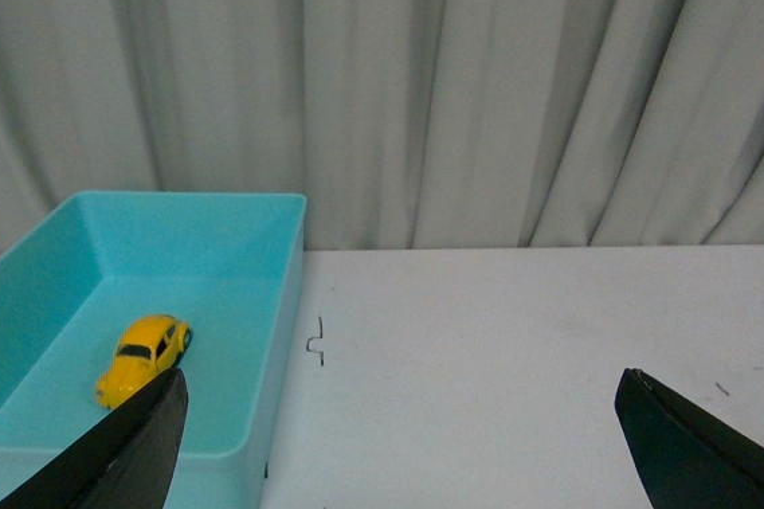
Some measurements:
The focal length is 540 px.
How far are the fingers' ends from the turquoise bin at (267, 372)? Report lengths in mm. 243 mm
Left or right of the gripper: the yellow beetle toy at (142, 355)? left
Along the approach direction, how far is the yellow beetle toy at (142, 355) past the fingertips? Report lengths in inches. 9.6 in
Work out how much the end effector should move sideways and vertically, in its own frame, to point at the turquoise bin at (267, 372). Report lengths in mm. left 56 mm and down 158 mm
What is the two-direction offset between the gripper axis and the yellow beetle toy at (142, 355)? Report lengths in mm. left 164 mm and down 200 mm
